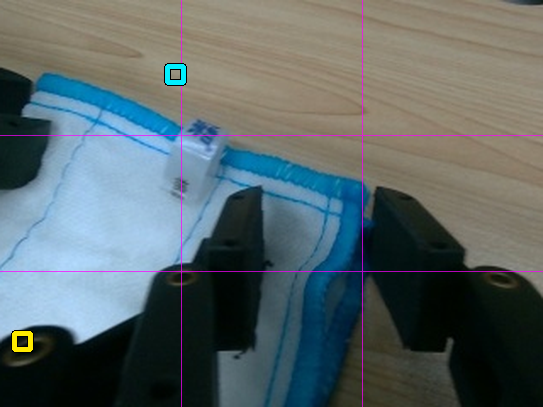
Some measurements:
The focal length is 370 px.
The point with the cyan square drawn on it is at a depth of 15.3 centimetres.
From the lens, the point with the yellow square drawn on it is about 5.6 centimetres away.
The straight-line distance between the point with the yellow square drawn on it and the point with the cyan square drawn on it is 12.3 centimetres.
